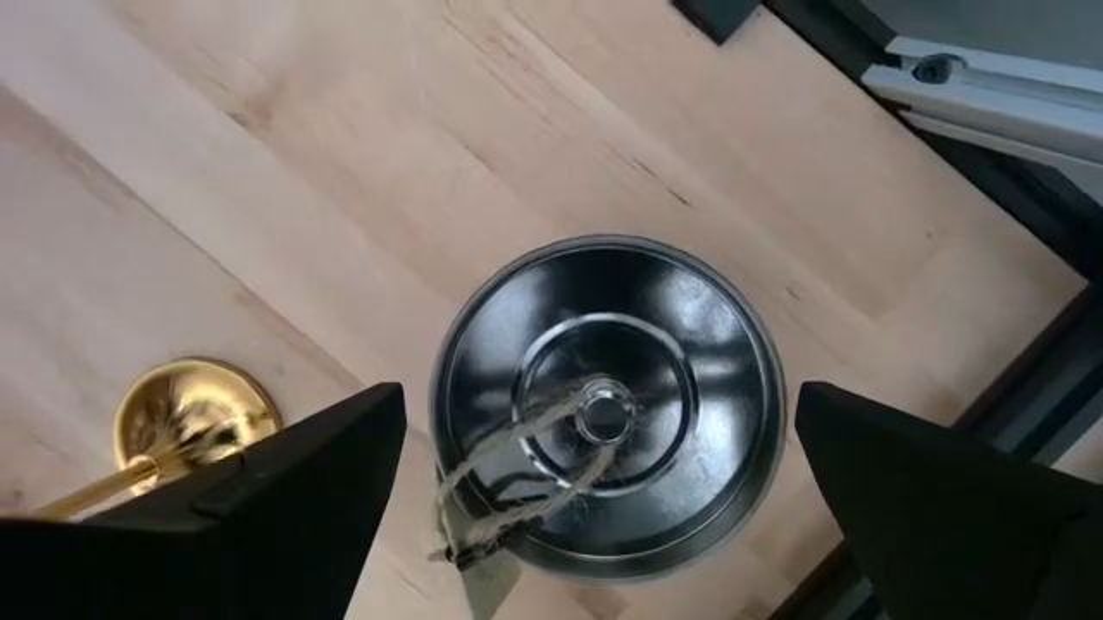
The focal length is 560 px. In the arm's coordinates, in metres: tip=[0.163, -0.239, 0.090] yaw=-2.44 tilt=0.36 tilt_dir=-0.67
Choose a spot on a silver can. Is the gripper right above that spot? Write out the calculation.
Silver can: pixel (604, 405)
Spot straight below the gripper: (606, 403)
Offset right in the picture ≈ -0.001 m
Offset up in the picture ≈ 0.000 m
Picture right, in the arm's axes = (cos(yaw), sin(yaw)) = (cos(-2.44), sin(-2.44)) = (-0.764, -0.645)
Picture up, in the arm's axes = (-sin(yaw), cos(yaw)) = (0.645, -0.764)
Move = offset right × picture right + offset up × picture up = -0.001 × (-0.764, -0.645) + 0.000 × (0.645, -0.764) = (0.001, 0.001) m
Target = tip + move = (0.163, -0.239) + (0.001, 0.001) = (0.164, -0.238) m
Length of the move = √(0.001² + 0.001²) = 0.001 m
Lined up (within 0.02 m)? 0.001 < 0.02, so yes
